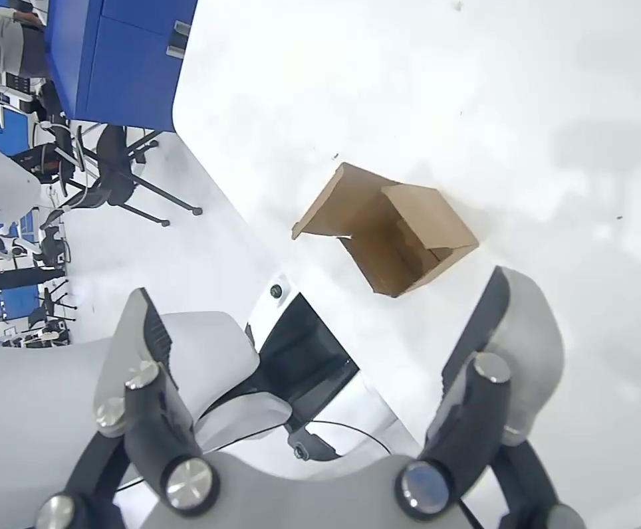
> Given point (x=155, y=256) and point (x=238, y=147), return the one closer to the camera.
point (x=238, y=147)
> Find the distance between point (x=204, y=45) and the carton @ (x=393, y=231). (in cm) No need to be exact. Number only.
55
> Please determine how far apart point (x=155, y=256) and point (x=277, y=386) are. (in cm) No need to be exact. Number only.
204
> Report the depth value at point (x=421, y=155). (in cm) No need to be exact. Number only.
37
> Estimate how far from the lens the carton @ (x=393, y=231) is. (in cm) No need to be exact. Number only.
38
> For the log: distance between point (x=238, y=147) and point (x=421, y=155)? (in cm) No need to be exact. Number only.
35
